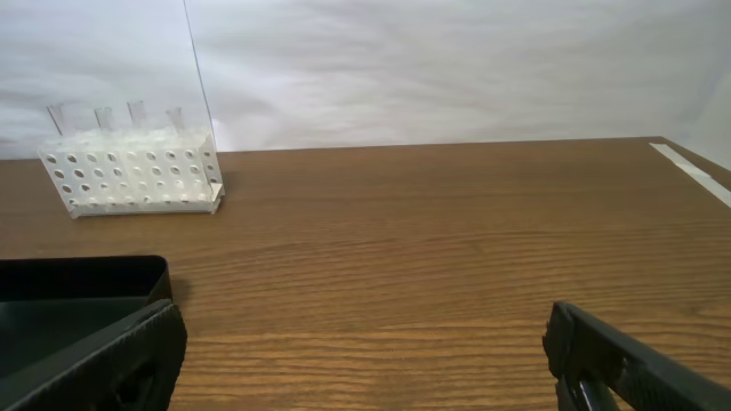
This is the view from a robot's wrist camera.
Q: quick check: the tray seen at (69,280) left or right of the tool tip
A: left
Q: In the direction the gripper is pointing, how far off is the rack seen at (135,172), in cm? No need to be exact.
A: 30 cm
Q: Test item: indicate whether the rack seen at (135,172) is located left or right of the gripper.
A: left
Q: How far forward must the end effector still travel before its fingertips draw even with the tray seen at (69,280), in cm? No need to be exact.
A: 15 cm
